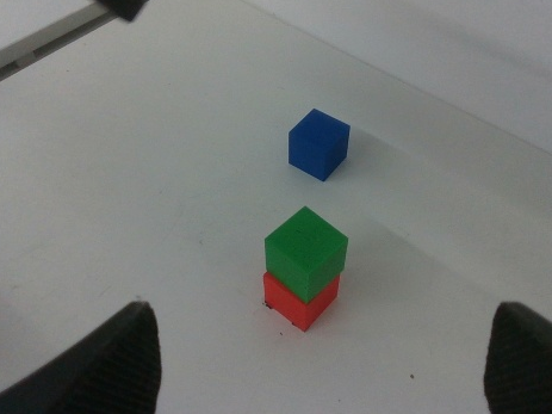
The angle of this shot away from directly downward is 36 degrees.
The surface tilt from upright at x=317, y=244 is 86 degrees.
